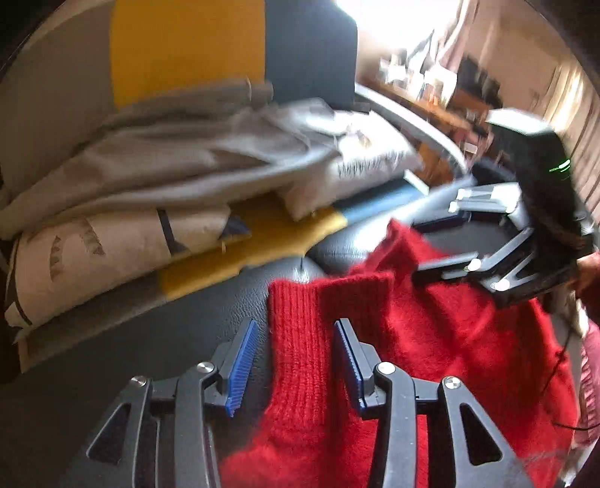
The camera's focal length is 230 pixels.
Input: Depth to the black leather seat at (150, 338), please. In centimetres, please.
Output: about 12.4 centimetres
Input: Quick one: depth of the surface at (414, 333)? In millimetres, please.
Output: about 139 millimetres
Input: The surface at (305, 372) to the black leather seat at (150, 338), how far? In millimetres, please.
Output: about 102 millimetres
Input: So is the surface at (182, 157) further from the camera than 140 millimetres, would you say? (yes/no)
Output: yes
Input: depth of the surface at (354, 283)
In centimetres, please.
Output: about 12.4 centimetres
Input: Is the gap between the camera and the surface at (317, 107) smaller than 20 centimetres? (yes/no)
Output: no
